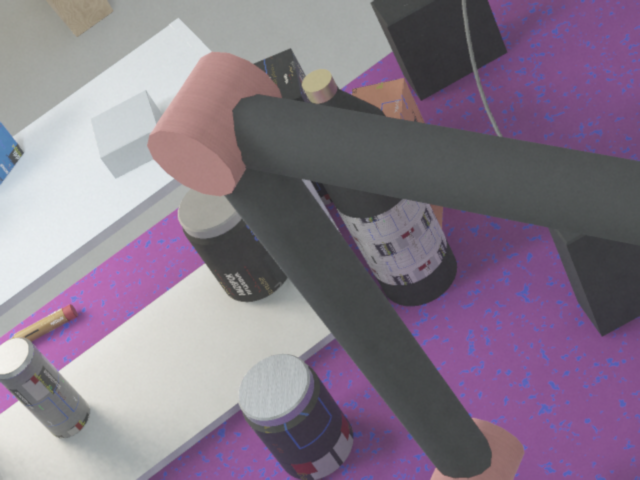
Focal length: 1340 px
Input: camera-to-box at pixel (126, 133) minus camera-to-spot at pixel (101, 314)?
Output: -1.2 feet
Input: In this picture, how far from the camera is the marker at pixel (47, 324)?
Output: 5.4 feet
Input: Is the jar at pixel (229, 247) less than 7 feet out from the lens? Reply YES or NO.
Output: YES
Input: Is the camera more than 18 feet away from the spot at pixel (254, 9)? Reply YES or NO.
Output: NO
